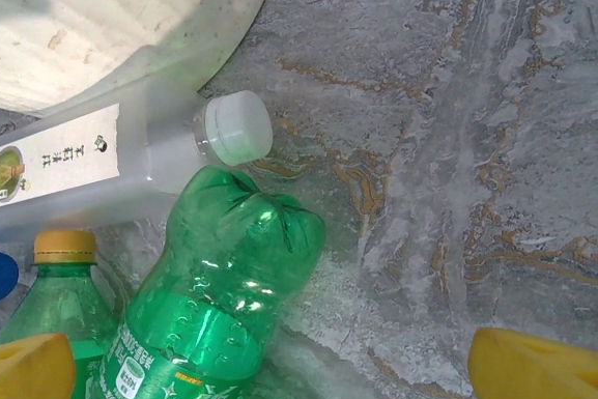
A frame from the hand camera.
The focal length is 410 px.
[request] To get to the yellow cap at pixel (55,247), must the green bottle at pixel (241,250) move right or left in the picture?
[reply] left
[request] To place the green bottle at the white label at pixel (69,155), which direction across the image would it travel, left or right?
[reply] left
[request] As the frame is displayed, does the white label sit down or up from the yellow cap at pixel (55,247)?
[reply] up
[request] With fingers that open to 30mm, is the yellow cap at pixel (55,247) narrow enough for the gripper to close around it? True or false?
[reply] True.
